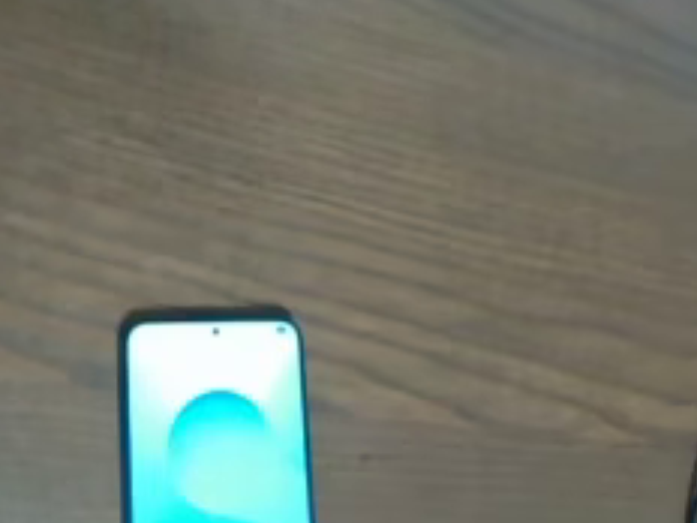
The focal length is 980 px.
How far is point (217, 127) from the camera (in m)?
0.411
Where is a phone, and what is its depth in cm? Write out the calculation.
Pixel: (214, 431)
Endpoints: (125, 513), (314, 508)
Size in the image = √((314 − 125)² + (513 − 508)²) = 189 px
Actual size ≈ 7.4 cm
Depth = focal length × actual size ÷ size in the image = 980 × 7.4 ÷ 189 = 38.4 cm
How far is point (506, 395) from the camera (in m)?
0.443
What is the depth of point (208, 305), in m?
0.389
